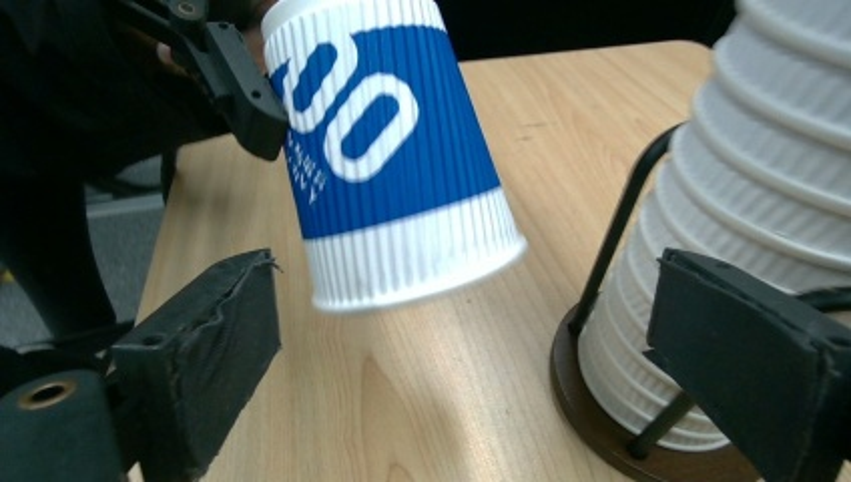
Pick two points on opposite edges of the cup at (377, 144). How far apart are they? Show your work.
Real size: about 6.0 cm
Opposite edges: (288, 162), (479, 125)
Size in the image = sqrt((479 - 288)^2 + (162 - 125)^2) = 195 px
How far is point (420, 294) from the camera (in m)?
0.123
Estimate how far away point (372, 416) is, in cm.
21.3
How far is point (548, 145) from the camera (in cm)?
38.2
